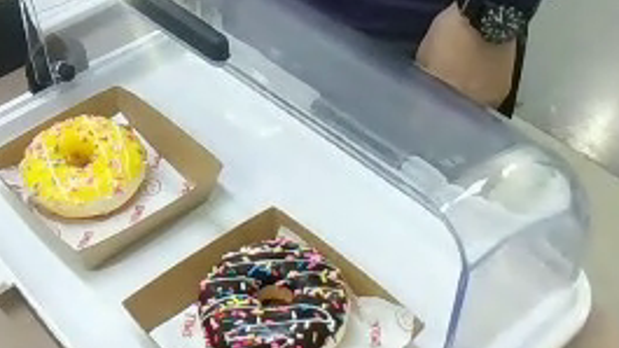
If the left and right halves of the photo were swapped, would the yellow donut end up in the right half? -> Yes.
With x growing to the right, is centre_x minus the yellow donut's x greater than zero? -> Yes.
